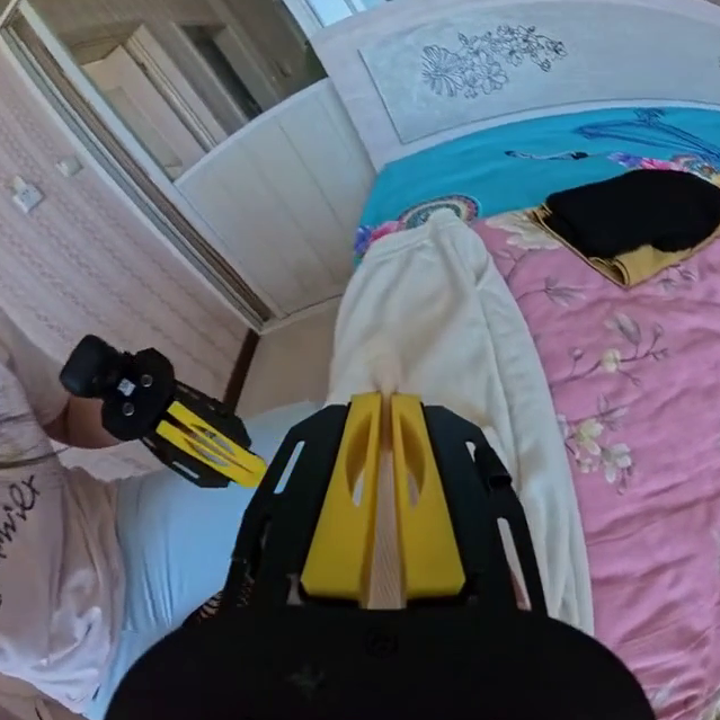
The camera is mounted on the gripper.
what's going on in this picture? someone is using black and yellow grippers by a bed with clothes laid out on it.
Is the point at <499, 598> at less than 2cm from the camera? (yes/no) no
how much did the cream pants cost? i can't tell what they cost from a photo.
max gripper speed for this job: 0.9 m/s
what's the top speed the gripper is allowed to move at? 0.9 m/s
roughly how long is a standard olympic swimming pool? 50 metres
